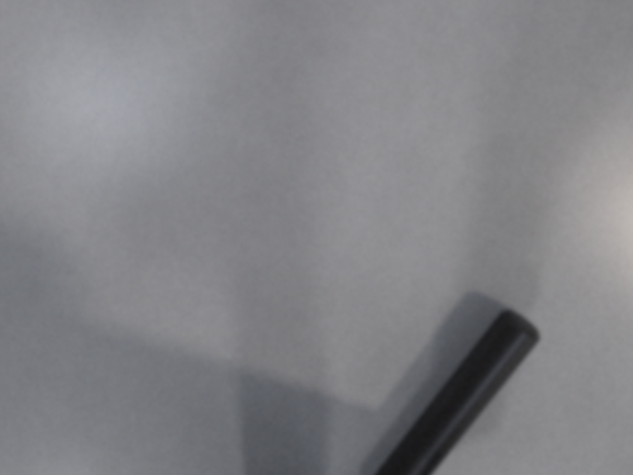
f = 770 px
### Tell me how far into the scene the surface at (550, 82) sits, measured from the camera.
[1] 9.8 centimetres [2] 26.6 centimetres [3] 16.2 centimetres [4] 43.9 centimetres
1

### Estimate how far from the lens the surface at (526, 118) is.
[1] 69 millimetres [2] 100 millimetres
2

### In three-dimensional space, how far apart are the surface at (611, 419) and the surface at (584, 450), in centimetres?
0.7 centimetres

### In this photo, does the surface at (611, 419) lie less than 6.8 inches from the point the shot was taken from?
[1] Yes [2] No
1

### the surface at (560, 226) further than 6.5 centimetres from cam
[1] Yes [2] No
1

